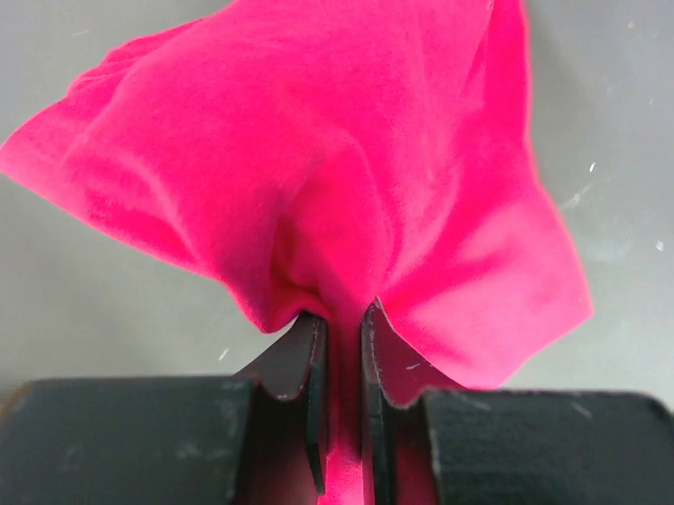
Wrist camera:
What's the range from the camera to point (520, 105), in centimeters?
~24.2 centimeters
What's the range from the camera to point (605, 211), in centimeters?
~26.0 centimeters
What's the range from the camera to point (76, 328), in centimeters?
~29.8 centimeters
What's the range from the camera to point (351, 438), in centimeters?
~11.4 centimeters
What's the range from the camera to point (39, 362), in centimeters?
~30.7 centimeters
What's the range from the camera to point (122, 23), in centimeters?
~24.0 centimeters
